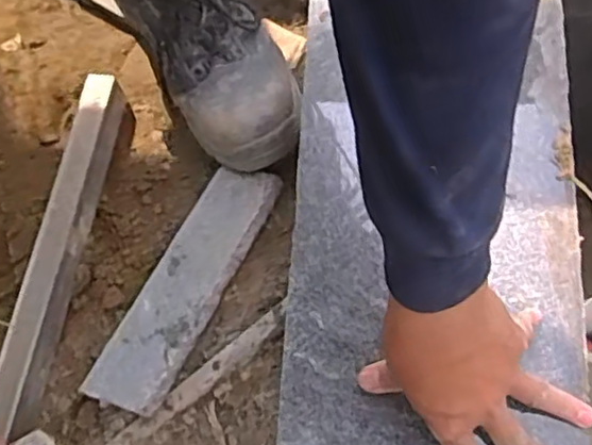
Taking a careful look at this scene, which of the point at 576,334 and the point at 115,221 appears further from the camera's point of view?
the point at 115,221

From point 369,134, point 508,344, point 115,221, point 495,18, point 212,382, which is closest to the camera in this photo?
point 495,18

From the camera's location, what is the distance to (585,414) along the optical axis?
0.44m

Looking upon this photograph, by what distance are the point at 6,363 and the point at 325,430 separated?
284 mm

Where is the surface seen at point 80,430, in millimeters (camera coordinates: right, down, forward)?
(-172, 171, 607)

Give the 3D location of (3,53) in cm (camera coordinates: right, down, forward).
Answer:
(-28.9, -17.1, 76.2)

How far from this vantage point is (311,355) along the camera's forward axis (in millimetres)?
493

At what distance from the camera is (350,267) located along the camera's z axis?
0.51 metres

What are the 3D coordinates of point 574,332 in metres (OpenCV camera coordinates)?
(0.197, 0.078, 0.468)

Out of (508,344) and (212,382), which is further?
(212,382)

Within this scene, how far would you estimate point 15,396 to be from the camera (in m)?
0.60

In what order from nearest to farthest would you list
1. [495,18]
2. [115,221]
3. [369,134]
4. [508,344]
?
[495,18], [369,134], [508,344], [115,221]

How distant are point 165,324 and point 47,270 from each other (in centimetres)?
12.0

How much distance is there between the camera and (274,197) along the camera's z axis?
65.6 centimetres

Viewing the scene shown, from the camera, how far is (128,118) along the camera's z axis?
730 mm

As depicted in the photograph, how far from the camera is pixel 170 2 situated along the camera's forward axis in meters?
0.63

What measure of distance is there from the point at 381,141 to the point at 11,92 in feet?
1.87

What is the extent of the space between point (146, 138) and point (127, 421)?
273 millimetres

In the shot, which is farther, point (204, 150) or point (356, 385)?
point (204, 150)

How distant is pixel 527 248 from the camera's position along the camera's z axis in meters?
0.50

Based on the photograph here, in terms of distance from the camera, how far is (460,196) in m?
0.30

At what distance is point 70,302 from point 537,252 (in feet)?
1.36

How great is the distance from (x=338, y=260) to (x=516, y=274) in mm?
131
